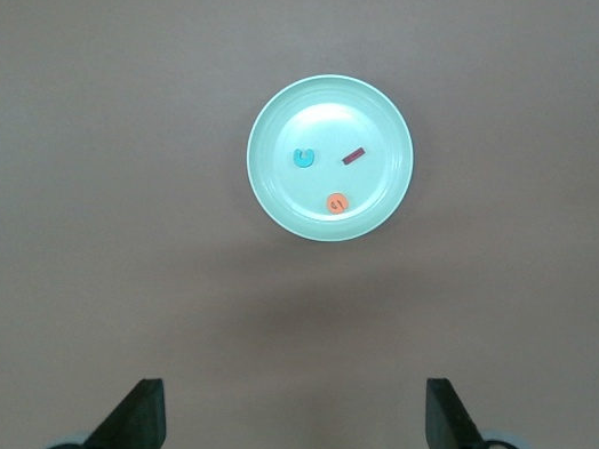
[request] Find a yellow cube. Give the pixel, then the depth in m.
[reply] can't see any yellow cube
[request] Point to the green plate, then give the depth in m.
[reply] (298, 114), 0.53 metres
